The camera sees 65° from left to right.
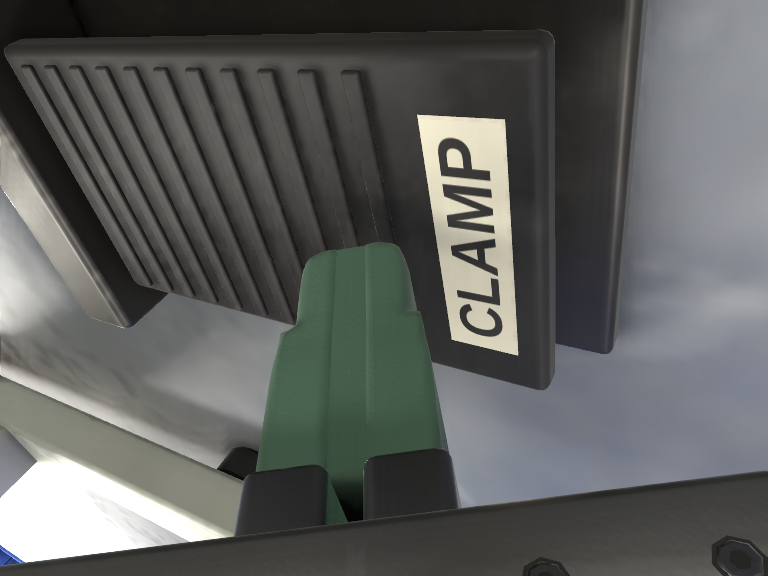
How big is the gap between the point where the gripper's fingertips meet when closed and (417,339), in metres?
0.037

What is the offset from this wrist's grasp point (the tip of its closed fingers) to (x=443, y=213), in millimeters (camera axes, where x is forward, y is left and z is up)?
(15, -17, 24)

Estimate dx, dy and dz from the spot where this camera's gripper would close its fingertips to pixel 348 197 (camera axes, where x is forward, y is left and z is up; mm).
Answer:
(28, 6, 30)

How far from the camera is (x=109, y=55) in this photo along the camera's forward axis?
0.550ft

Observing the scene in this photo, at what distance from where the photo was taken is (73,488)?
0.918 meters

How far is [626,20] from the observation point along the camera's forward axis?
0.135 m

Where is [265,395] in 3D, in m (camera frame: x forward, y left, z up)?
(0.380, 0.075, -0.068)

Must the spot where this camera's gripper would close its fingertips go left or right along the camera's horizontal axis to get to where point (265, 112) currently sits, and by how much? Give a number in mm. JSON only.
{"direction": "left", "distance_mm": 27}

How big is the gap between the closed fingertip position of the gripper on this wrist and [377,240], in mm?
38

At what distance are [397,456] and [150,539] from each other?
94.6 cm

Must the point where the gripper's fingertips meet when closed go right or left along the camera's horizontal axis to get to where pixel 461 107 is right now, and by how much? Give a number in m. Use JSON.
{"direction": "right", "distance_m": 0.019}

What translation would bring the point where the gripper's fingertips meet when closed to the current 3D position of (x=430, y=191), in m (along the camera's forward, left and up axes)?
(0.013, -0.014, 0.029)

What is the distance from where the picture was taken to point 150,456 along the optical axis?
0.457m

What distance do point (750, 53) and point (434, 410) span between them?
0.388 feet

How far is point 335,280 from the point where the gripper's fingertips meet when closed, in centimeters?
2.2

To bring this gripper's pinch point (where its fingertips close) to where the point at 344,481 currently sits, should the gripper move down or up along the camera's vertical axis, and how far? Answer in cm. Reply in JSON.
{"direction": "down", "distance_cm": 2.0}

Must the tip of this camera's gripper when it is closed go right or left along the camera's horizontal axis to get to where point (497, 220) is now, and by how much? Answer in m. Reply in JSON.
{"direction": "right", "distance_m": 0.029}

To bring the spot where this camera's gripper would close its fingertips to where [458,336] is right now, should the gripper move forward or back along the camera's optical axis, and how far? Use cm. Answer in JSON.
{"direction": "forward", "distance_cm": 4.2}

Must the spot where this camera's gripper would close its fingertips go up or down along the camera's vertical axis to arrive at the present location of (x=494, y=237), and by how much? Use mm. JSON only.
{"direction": "up", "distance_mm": 18}

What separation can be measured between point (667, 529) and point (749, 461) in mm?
197
